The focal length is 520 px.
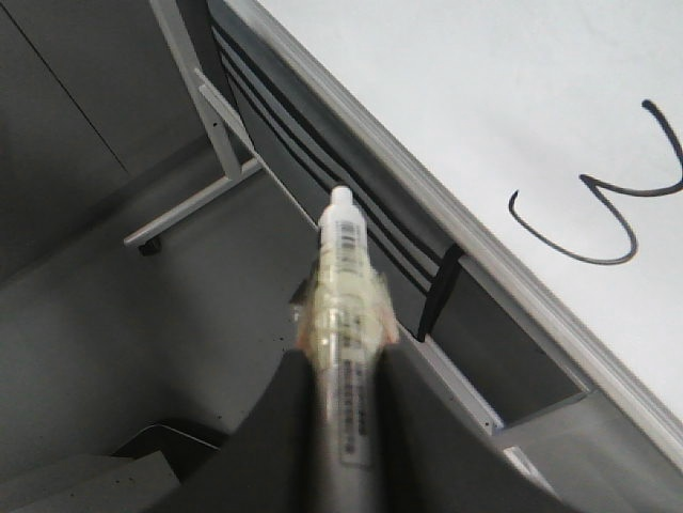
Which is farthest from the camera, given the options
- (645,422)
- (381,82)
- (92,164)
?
(92,164)

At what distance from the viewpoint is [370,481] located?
88 mm

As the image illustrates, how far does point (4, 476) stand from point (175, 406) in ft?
1.138

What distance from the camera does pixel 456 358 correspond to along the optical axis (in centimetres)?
63.2

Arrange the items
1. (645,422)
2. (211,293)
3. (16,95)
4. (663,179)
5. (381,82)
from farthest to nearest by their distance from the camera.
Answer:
(211,293)
(16,95)
(381,82)
(645,422)
(663,179)

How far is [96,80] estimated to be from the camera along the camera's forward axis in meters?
0.922

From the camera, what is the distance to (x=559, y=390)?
430 millimetres

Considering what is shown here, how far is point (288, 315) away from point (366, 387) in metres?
1.077

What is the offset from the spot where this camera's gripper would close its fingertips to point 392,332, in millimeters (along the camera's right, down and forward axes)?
(11, -11, 10)

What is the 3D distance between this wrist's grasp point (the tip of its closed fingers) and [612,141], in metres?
0.199

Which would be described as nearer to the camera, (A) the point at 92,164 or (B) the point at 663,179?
(B) the point at 663,179

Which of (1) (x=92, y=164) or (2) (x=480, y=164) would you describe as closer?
(2) (x=480, y=164)

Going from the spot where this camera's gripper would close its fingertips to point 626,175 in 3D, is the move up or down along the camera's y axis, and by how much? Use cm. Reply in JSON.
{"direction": "up", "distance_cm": 6.5}

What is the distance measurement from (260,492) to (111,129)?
1.105 m

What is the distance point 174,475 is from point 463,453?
90.3cm

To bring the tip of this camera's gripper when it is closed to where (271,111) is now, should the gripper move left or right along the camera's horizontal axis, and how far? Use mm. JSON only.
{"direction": "left", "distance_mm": 83}

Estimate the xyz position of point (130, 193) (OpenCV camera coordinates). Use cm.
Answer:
(-50.3, -12.0, 122.9)

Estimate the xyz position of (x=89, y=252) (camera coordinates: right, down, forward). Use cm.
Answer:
(-60.6, 1.7, 124.3)

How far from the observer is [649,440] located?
269 millimetres

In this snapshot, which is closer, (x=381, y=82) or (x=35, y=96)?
(x=381, y=82)

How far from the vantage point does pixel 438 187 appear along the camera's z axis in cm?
32.2

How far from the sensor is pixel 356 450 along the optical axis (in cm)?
9.2

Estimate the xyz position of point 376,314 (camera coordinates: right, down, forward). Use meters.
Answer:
(0.007, 0.017, 0.125)

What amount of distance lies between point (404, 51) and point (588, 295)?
172 mm

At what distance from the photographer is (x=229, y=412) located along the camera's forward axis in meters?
1.086

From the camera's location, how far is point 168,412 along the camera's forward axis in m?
1.089

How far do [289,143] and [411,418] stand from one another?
1.734 feet
